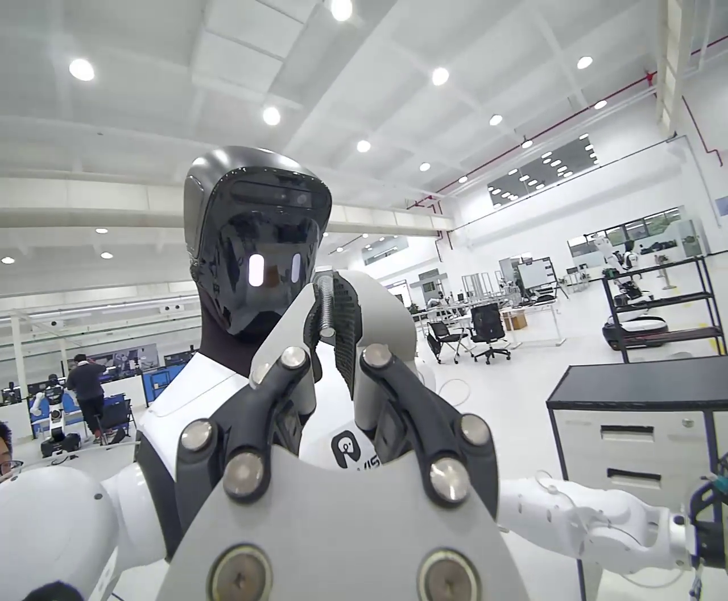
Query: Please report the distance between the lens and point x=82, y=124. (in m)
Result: Looks like 2.71 m.
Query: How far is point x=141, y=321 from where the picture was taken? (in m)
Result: Maybe 5.30 m.
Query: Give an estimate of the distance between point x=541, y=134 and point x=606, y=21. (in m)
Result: It comes to 1.99 m.
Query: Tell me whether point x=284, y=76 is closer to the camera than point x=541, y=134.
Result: yes
